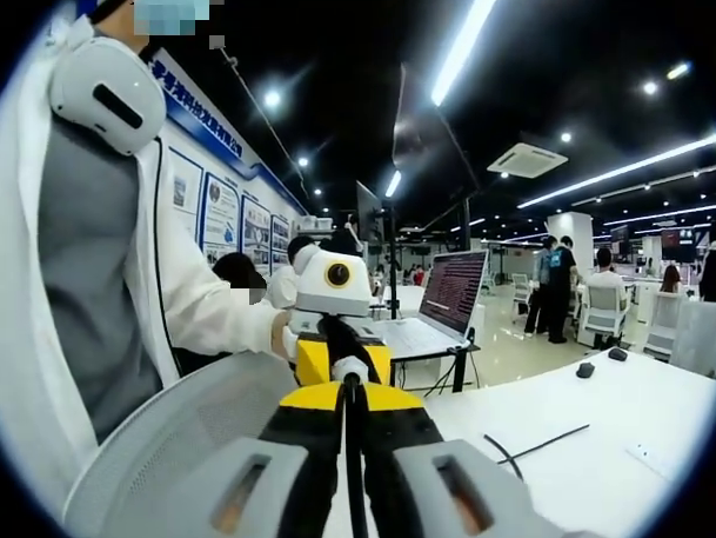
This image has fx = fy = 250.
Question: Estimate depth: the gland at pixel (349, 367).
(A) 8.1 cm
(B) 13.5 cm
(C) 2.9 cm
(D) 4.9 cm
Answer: B

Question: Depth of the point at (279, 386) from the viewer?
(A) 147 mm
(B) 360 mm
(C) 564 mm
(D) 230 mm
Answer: B

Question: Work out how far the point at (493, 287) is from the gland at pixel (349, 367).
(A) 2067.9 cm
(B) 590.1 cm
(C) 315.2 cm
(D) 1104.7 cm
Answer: B

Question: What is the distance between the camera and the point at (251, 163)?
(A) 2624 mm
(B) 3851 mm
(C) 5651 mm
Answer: A

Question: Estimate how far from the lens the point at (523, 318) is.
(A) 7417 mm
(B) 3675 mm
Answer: B

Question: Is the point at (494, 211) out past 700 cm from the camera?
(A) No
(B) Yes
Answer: A

